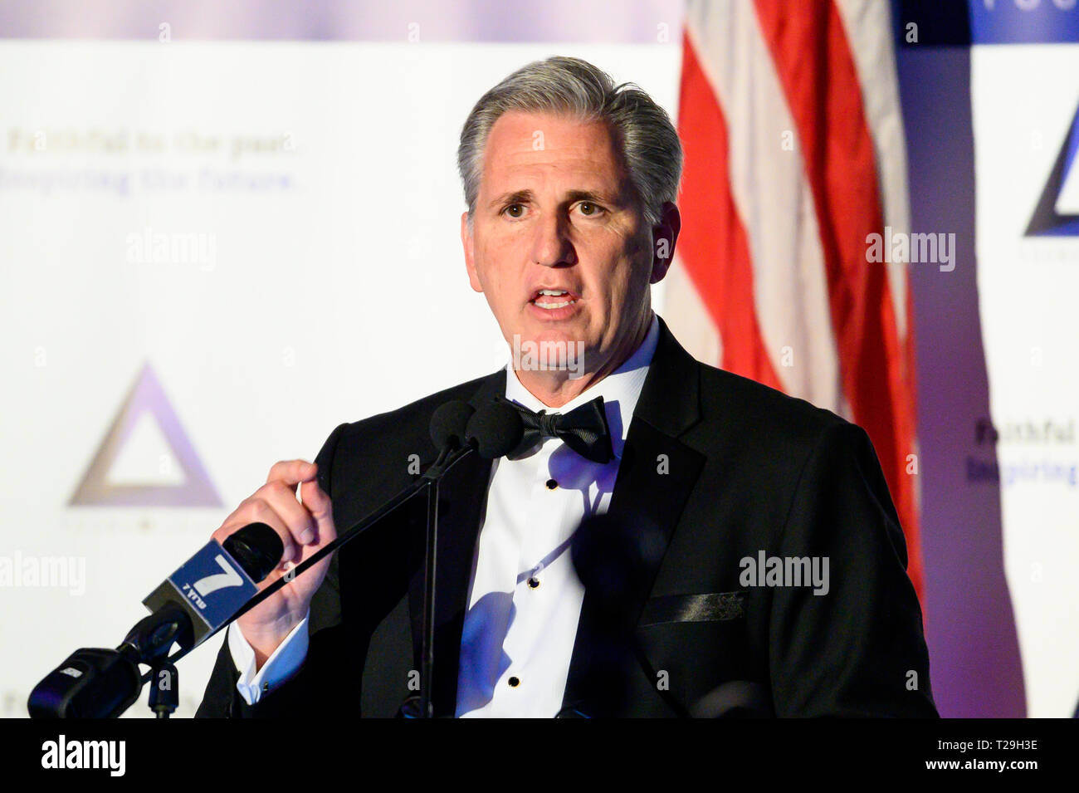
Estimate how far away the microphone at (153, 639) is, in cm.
258.4
